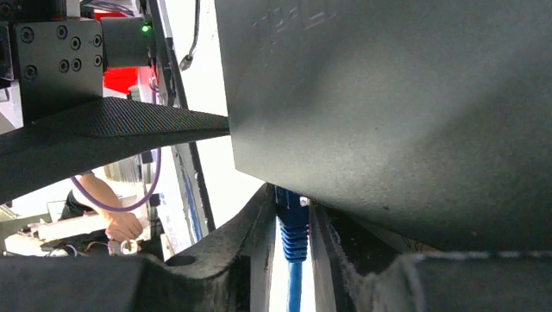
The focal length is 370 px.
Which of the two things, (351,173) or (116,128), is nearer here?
(351,173)

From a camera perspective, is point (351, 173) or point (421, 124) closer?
point (421, 124)

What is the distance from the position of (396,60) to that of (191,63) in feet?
0.983

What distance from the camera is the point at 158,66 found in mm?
477

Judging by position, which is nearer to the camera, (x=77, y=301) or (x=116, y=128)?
(x=77, y=301)

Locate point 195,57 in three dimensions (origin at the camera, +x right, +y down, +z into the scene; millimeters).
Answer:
(-68, -84, 319)

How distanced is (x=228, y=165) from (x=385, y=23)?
21.9cm

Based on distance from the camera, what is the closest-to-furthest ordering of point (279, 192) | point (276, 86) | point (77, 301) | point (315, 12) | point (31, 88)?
point (77, 301) → point (315, 12) → point (276, 86) → point (279, 192) → point (31, 88)

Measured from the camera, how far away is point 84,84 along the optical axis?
0.185 metres

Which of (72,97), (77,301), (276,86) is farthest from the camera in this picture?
(72,97)

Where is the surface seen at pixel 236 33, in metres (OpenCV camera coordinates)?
(-0.014, -0.044, 0.134)

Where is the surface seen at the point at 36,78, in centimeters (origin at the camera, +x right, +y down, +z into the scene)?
(-9.9, -3.2, 15.8)

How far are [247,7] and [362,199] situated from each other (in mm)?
75

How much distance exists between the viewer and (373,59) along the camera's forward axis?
6.8cm

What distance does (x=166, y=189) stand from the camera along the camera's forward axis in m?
0.711

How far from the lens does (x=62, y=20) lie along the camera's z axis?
0.164 metres

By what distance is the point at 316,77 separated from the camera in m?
0.089

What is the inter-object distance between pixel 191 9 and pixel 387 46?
278 mm

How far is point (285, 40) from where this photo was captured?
10.0cm

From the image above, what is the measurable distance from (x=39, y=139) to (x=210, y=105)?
16.4 cm

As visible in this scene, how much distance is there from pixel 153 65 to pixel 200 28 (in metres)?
0.227

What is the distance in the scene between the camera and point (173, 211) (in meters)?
0.638

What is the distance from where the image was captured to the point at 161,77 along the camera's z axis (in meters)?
0.469
